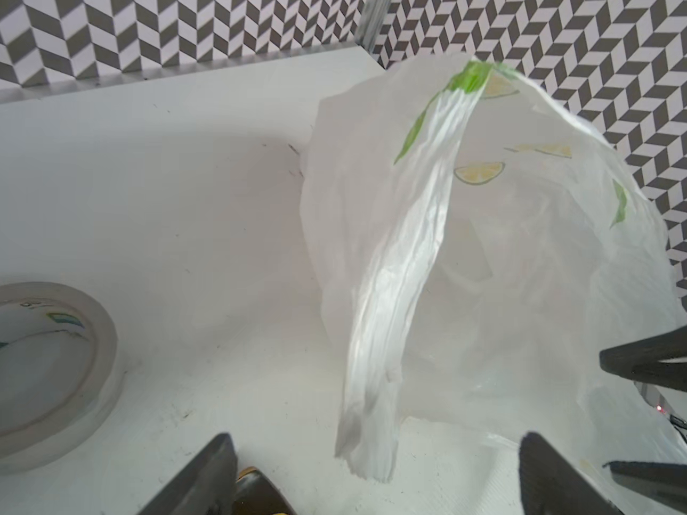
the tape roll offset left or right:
left by 24.9 centimetres
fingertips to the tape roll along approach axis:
11.8 centimetres
